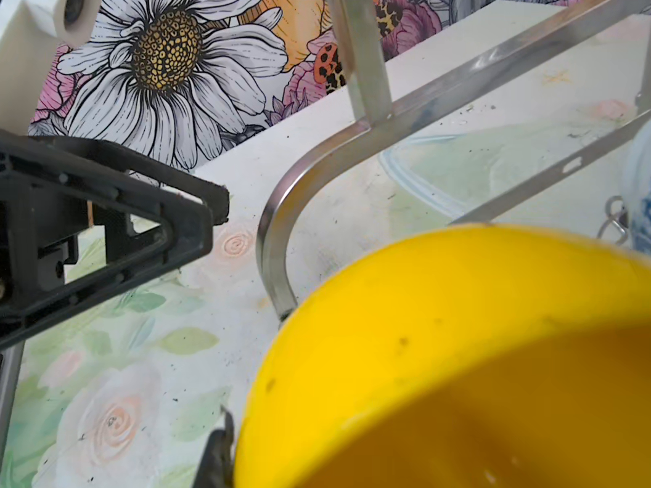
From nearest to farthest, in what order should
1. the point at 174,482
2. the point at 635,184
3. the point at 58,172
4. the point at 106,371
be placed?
the point at 58,172
the point at 635,184
the point at 174,482
the point at 106,371

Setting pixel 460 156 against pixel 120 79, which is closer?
pixel 460 156

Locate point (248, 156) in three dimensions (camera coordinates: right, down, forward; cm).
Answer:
(-10.0, -10.3, 50.8)

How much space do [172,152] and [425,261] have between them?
22.15 inches

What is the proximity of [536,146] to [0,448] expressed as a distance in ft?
1.624

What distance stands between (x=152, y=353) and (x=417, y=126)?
0.874ft

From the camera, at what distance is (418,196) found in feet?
1.238

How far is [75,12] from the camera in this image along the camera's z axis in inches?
6.04

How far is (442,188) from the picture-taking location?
376 millimetres

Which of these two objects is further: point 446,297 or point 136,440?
point 136,440

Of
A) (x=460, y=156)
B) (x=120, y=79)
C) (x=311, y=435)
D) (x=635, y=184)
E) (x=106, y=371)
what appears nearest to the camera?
(x=311, y=435)

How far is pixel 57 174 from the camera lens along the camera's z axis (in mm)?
112

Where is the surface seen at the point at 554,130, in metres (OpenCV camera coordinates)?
(0.188, -0.092, 0.392)

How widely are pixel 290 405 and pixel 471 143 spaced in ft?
1.256

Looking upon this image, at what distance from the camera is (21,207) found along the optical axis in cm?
11.1

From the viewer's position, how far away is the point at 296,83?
605 millimetres

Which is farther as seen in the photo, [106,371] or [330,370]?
[106,371]

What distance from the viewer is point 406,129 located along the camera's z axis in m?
0.183

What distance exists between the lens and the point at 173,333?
1.105ft

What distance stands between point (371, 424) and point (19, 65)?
0.181 meters

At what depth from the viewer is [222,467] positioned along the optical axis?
0.077 m

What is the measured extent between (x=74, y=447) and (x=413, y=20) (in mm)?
660

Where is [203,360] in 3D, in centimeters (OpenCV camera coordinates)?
(-9.5, 8.4, 31.1)
